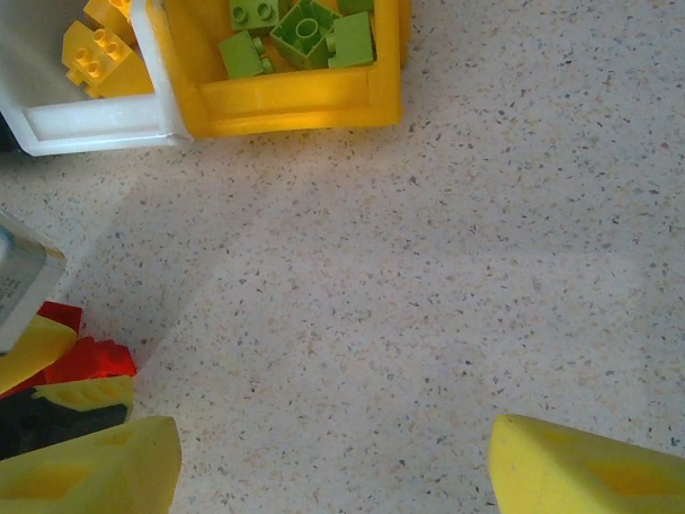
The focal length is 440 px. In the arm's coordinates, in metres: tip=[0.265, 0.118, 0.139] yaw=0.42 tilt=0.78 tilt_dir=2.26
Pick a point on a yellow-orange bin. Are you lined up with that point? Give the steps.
Yellow-orange bin: at (279, 108)
Where the gripper would land if lowered straight down: (400, 418)
Gap right in the image: about -0.050 m
Gap up in the image: about 0.156 m
Image right, in the arm's axes = (cos(yaw), sin(yaw)) = (cos(0.42), sin(0.42)) = (0.913, 0.408)
Image up, in the arm's axes = (-sin(yaw), cos(yaw)) = (-0.408, 0.913)
Move = gap right * image right + gap up * image up = -0.050 * (0.913, 0.408) + 0.156 * (-0.408, 0.913) = (-0.109, 0.122) m
New position = tip + move = (0.265, 0.118) + (-0.109, 0.122) = (0.156, 0.240) m
Length of the move = sqrt((-0.109)^2 + 0.122^2) = 0.164 m
Lined up (within 0.02 m)? 0.164 >= 0.02, so no
